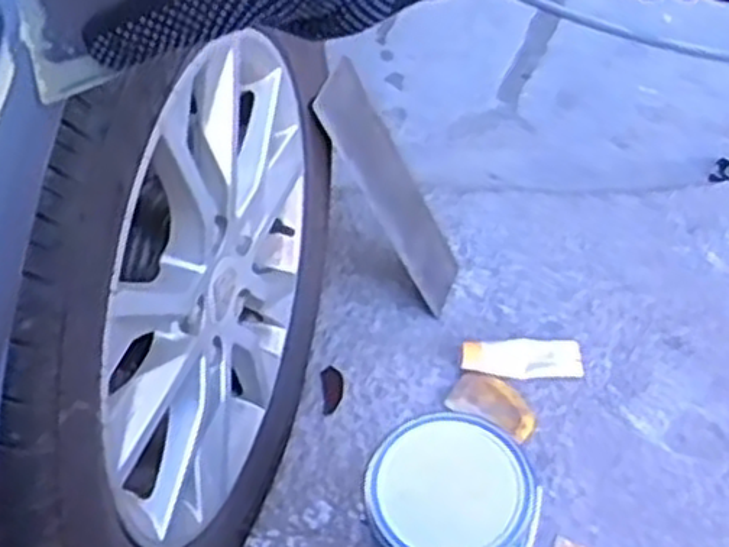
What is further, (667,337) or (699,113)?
(699,113)

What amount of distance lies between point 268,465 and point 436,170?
524mm

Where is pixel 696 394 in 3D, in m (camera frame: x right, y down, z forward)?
(0.384, 0.140, 1.070)

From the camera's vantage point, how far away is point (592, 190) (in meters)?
1.284

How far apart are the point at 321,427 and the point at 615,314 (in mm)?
385

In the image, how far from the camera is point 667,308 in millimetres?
1143

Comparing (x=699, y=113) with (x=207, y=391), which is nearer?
(x=207, y=391)

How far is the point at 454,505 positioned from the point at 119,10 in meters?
0.579

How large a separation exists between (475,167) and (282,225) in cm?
41.9

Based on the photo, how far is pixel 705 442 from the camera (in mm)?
1034

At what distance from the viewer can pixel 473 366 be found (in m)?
1.084

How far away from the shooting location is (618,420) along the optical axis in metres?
1.051

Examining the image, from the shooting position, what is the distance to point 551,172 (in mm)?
1305

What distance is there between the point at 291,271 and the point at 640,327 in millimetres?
435

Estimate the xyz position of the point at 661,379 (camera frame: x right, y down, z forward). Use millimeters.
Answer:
(348, 124, 1083)

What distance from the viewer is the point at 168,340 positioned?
739 millimetres

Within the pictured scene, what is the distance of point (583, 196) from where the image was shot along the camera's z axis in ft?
4.194

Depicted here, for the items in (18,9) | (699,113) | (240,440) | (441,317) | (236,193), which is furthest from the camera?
(699,113)

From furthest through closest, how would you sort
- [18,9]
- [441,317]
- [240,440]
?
[441,317]
[240,440]
[18,9]

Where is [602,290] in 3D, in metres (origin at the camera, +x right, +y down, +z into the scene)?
(0.297, 0.021, 1.159)

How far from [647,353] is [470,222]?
29.4cm

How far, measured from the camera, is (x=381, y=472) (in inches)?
33.08

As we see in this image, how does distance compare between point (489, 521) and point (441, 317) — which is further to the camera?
point (441, 317)
